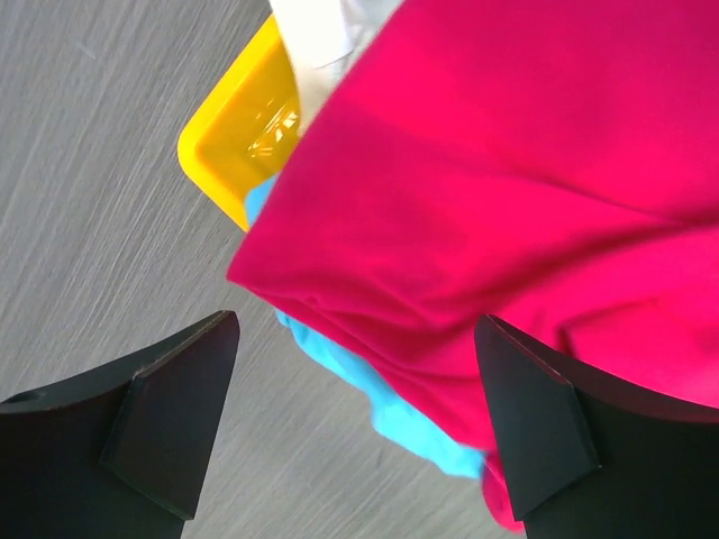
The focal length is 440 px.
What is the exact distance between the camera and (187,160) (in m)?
0.237

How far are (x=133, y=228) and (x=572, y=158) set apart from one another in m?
0.300

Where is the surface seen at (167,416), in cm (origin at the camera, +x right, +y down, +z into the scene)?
(-4.3, 3.3, 9.8)

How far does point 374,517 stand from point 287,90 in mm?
331

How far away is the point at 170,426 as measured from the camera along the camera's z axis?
99 mm

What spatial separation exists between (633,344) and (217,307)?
0.890ft

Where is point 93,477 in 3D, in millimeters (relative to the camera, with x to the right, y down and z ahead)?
(-44, 34, 71)

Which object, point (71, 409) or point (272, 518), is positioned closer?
point (71, 409)

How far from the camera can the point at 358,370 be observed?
21.0 cm

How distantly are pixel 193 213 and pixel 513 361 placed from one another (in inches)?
10.59

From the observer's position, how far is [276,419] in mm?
351

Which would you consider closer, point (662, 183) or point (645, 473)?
point (645, 473)

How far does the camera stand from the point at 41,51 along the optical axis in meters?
0.307

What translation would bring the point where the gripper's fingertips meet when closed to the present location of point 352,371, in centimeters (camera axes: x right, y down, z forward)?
(-0.2, 3.1, 6.2)

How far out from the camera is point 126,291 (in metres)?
0.344

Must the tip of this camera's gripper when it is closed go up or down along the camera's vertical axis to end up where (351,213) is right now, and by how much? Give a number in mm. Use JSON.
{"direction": "up", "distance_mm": 42}

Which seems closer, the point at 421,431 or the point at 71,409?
the point at 71,409

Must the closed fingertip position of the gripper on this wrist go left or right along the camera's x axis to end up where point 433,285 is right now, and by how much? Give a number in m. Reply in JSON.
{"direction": "right", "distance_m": 0.033}

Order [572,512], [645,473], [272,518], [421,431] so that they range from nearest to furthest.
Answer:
[645,473] < [572,512] < [421,431] < [272,518]

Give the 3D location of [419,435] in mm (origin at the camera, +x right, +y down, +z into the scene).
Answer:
(32, 91, 241)

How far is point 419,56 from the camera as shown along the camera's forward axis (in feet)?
0.588

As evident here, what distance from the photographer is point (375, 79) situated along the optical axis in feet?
0.602

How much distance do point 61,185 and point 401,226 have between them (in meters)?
0.287

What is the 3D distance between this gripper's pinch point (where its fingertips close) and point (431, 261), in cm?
5.4

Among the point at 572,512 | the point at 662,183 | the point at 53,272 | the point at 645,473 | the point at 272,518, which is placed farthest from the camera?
the point at 272,518

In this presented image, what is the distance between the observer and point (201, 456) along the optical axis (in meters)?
0.119

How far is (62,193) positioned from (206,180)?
6.78 inches
